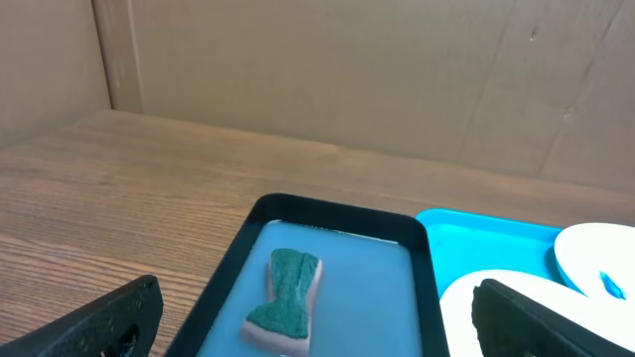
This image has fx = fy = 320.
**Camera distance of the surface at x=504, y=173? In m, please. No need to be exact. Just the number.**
0.60

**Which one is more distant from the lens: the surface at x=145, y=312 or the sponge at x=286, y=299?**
sponge at x=286, y=299

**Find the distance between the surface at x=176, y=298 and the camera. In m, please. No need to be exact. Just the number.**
0.29

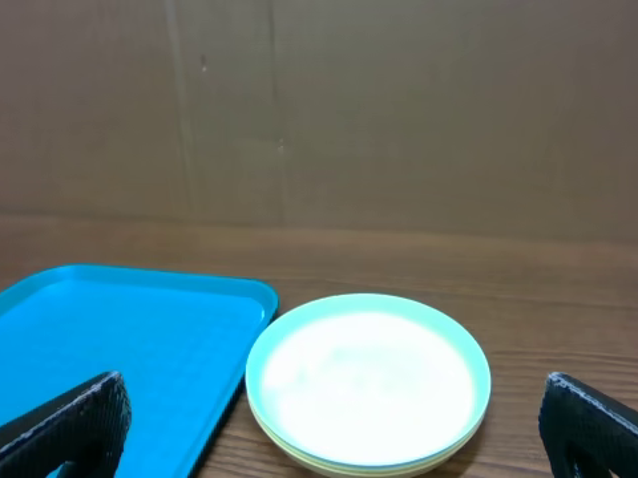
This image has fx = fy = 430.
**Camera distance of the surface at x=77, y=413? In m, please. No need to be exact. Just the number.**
0.08

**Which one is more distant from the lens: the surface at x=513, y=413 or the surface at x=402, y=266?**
surface at x=402, y=266

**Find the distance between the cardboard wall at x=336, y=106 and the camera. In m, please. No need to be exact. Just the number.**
0.57

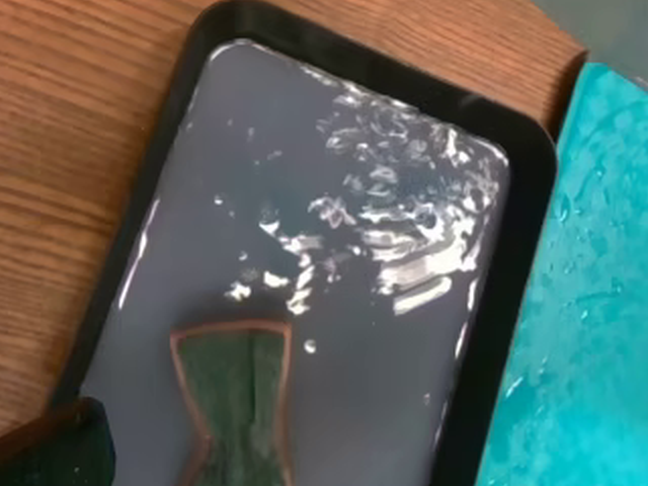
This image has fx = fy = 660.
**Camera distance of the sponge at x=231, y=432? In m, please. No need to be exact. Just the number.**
0.30

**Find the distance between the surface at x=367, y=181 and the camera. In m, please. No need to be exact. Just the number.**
0.33

